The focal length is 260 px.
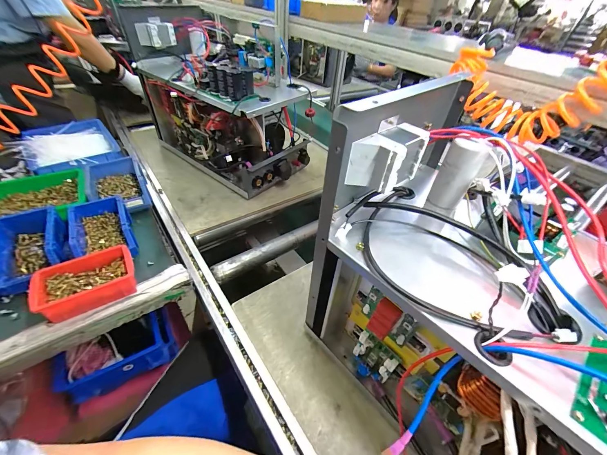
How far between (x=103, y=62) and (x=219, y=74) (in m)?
0.657

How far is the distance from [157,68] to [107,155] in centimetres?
30.4

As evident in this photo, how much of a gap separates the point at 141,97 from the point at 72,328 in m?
1.037

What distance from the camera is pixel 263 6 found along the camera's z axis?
111.2 centimetres

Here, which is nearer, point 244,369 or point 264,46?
point 244,369

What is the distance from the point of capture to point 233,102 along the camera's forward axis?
0.632 m

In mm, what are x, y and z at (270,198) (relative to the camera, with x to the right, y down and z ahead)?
(-99, -88, 800)

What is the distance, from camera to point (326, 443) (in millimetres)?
385

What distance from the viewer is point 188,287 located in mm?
538

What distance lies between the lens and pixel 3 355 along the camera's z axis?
40.6 cm

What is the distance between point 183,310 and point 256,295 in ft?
0.535

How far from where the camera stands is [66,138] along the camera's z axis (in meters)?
0.819

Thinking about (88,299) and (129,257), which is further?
(129,257)

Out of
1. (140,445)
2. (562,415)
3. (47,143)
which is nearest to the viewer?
(562,415)

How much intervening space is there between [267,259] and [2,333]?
0.482 m

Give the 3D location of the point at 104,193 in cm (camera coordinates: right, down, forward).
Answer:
(-50.6, -8.7, 67.4)

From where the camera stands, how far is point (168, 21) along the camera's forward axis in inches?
31.32

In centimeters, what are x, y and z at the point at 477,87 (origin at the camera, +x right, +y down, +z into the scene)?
(36.1, -29.0, 54.8)

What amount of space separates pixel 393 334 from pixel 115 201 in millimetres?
634

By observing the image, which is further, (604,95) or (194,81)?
(194,81)

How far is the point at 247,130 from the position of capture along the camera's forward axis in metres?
0.810

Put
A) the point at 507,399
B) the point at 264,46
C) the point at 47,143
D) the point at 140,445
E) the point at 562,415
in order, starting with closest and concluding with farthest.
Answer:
the point at 562,415
the point at 507,399
the point at 140,445
the point at 264,46
the point at 47,143

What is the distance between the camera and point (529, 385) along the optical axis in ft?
0.707
